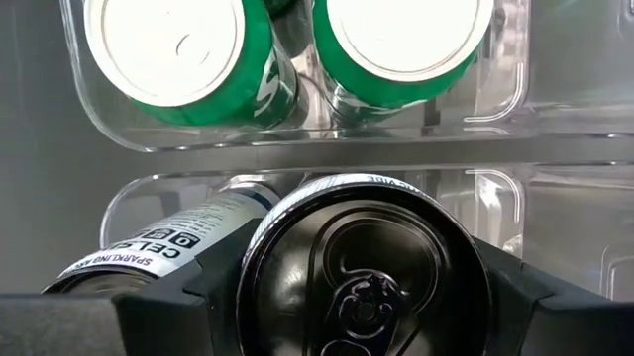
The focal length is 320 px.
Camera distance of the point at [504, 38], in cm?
22.7 cm
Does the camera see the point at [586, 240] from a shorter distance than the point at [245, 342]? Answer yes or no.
no
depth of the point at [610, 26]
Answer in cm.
22.4 cm
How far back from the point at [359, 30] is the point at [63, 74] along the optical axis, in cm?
13.7 cm
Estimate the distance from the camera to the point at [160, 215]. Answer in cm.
24.9 cm
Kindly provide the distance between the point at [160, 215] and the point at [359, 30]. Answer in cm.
21.4 cm
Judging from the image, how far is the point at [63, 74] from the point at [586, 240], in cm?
41.6 cm
